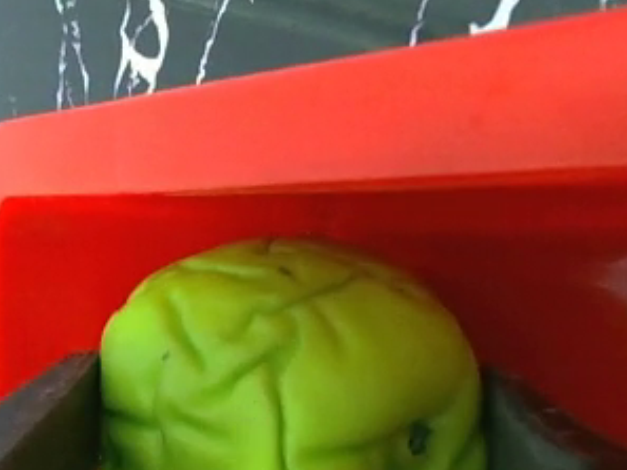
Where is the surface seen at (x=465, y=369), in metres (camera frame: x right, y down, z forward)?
(0.023, 0.021, 0.127)

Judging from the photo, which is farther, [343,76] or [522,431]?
[522,431]

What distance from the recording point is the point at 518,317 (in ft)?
0.505

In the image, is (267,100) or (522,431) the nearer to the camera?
(267,100)

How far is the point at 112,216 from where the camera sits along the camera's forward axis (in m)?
0.153

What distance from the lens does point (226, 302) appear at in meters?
0.121

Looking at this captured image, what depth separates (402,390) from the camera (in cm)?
11.6

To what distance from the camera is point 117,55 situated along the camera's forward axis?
0.268 meters

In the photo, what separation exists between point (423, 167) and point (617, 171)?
0.018m

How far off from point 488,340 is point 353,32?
7.9cm

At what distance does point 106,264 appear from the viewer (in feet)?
0.511

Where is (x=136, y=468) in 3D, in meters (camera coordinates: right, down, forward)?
(-0.026, 0.034, 0.119)

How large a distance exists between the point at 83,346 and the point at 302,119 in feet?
0.277

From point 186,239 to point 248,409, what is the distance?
5.9 cm

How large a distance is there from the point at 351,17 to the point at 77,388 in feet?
0.363

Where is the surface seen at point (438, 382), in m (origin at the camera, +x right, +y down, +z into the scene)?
(0.018, 0.022, 0.121)

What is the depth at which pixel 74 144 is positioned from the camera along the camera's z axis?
12.6 centimetres

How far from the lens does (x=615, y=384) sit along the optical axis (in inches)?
5.51

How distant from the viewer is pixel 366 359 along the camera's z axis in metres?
0.116

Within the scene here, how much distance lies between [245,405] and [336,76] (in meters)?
0.049
